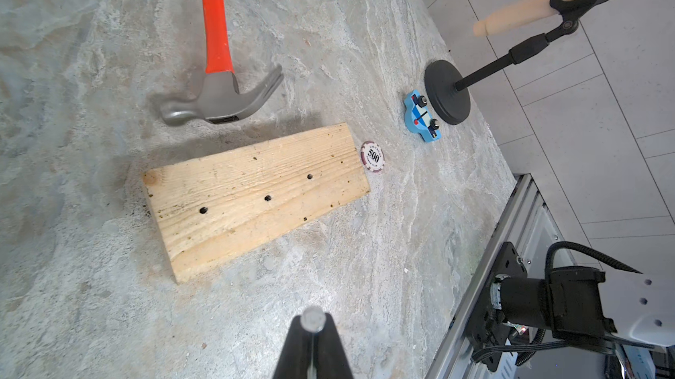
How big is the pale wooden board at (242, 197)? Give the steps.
Actual span ≈ 19.3 cm
Edge pixels: (159, 228), (358, 155)
Apparent span = sqrt((358 - 159)^2 + (228 - 155)^2) = 212 px
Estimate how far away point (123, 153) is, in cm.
21.2
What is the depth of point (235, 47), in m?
0.28
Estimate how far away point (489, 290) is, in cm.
40.4
